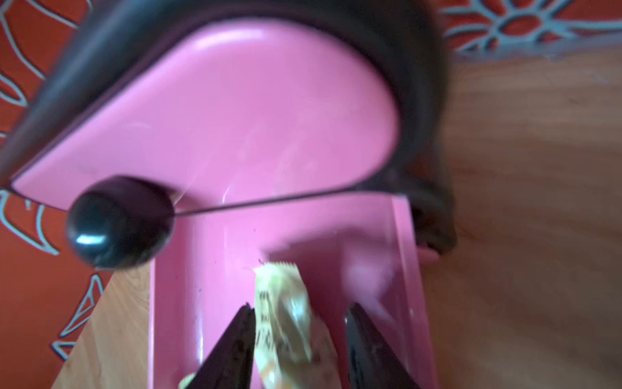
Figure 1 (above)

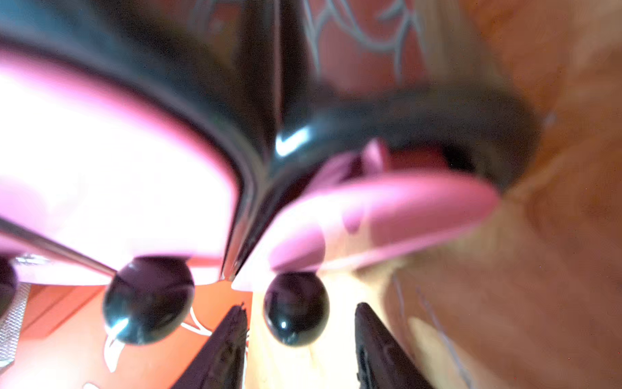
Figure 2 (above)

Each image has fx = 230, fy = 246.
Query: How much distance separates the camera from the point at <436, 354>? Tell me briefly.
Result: I'd estimate 7.7 cm.
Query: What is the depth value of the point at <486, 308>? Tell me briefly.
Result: Looks like 6.4 cm.
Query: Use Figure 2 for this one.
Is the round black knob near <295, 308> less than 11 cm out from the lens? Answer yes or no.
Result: Yes
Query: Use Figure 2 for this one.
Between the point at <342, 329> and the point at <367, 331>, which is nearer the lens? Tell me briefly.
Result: The point at <367, 331>, it seems.
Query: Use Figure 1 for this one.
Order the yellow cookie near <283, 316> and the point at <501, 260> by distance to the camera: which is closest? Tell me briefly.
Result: The yellow cookie near <283, 316> is nearer the lens.
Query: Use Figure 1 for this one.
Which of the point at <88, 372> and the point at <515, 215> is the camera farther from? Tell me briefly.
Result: The point at <88, 372>.
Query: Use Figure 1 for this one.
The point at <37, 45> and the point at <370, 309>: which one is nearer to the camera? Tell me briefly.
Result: The point at <370, 309> sits closer.
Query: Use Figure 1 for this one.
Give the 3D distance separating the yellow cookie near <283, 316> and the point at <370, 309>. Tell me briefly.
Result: About 4.2 cm.
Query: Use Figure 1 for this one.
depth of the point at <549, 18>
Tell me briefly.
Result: About 17.4 cm from the camera.
